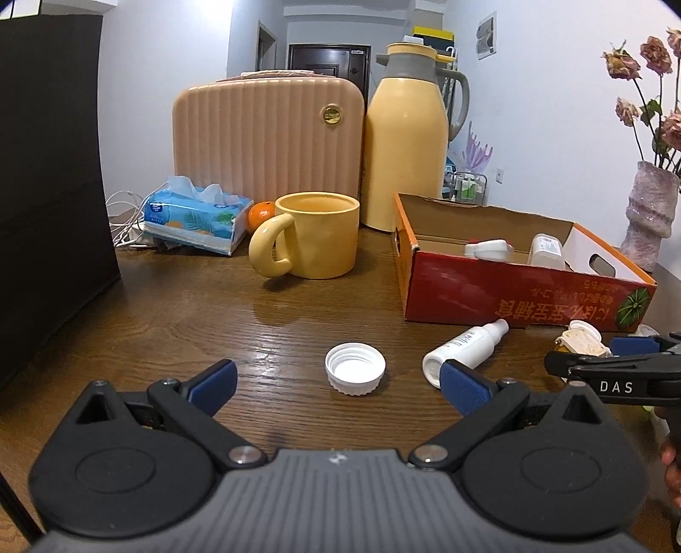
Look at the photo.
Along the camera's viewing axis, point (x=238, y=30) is 207.9 cm out.
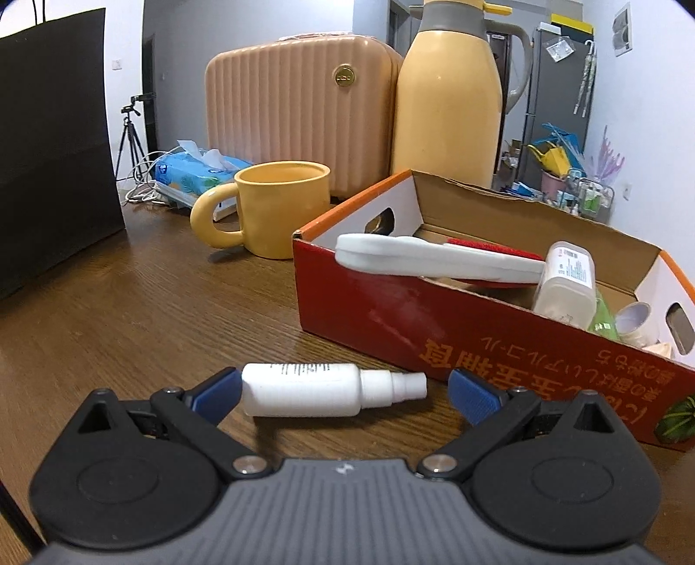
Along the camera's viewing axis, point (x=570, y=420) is 7.0 cm out.
